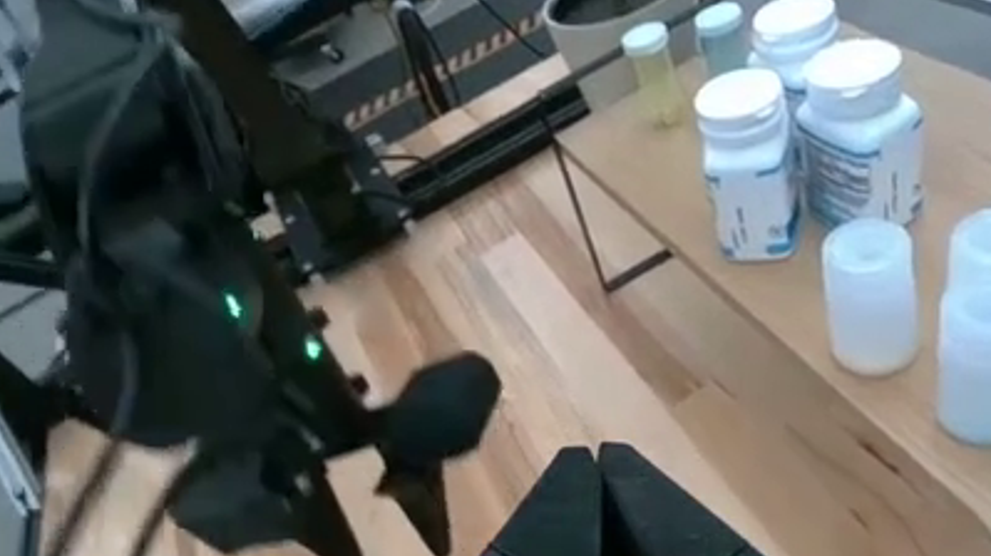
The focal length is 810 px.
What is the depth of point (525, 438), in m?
0.582
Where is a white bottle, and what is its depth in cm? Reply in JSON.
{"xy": [858, 117], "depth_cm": 35.1}
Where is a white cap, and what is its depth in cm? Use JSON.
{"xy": [868, 251], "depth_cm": 30.6}
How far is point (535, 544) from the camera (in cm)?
7.5
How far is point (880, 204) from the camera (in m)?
0.371
